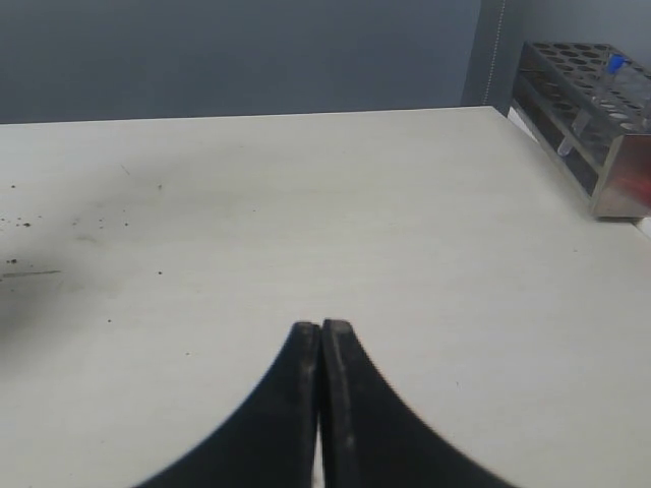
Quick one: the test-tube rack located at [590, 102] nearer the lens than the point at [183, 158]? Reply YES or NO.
YES

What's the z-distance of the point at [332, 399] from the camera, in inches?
It's 3.4 in away.

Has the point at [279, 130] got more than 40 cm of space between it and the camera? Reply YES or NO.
YES

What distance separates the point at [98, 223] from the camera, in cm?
I'd estimate 46.4 cm.

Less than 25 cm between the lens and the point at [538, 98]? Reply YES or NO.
NO

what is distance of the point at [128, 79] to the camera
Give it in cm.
Its depth is about 90.8 cm.

